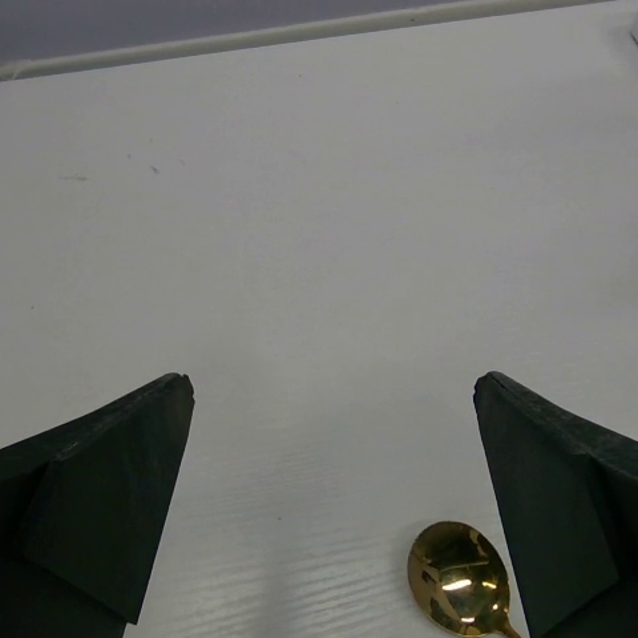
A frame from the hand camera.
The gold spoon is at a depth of 19.9 centimeters.
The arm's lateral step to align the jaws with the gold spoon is 4.6 centimeters to the right.
